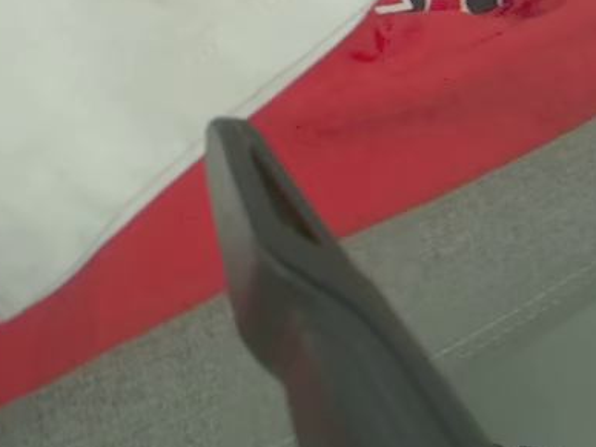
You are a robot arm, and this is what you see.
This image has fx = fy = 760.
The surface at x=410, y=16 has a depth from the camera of 21.0 cm.
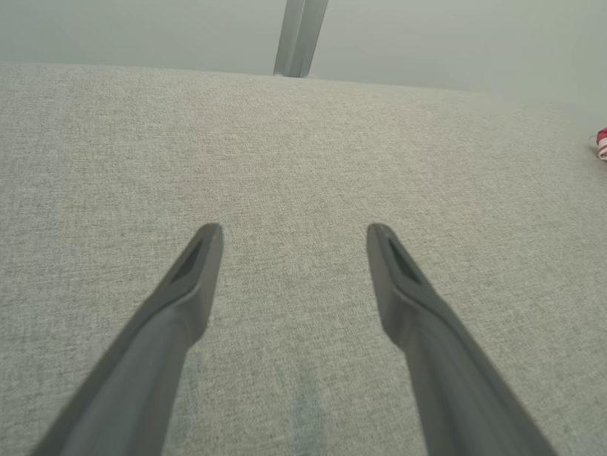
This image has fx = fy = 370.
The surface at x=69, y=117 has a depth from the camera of 22.4 cm.
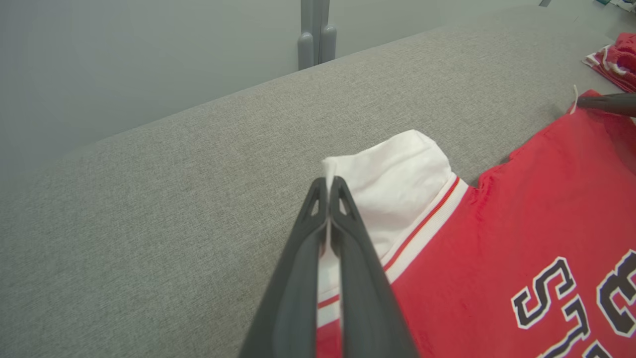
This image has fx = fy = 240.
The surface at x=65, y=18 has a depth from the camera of 32.2 cm.
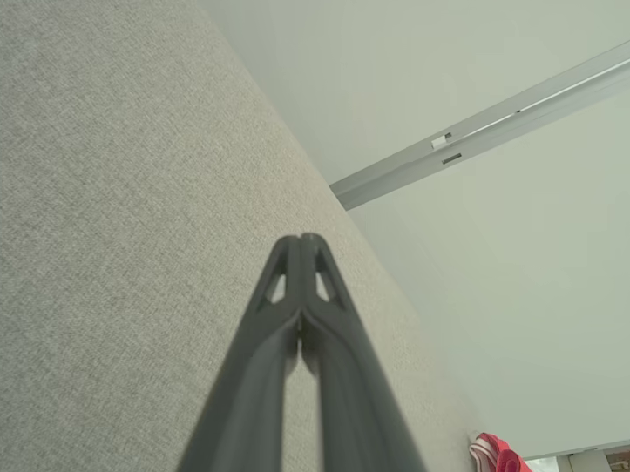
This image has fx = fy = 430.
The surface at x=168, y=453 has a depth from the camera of 19.3 cm.
